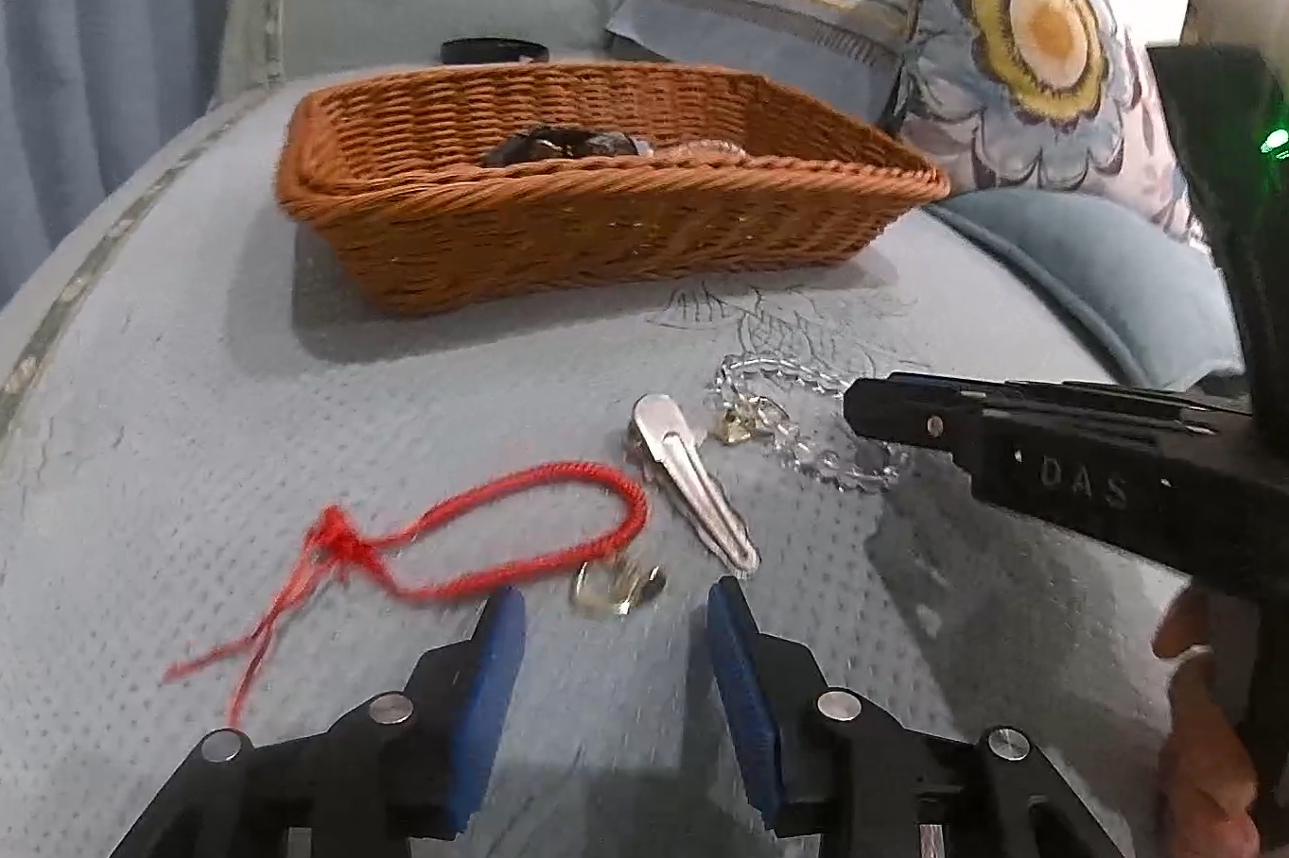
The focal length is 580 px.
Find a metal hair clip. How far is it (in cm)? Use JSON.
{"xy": [663, 437], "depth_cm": 15.8}
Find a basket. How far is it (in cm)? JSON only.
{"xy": [820, 210], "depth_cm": 22.1}
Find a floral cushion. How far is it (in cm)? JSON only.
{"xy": [1025, 87], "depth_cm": 33.0}
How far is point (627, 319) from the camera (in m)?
0.212
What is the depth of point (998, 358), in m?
0.242
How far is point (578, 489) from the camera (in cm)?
15.5
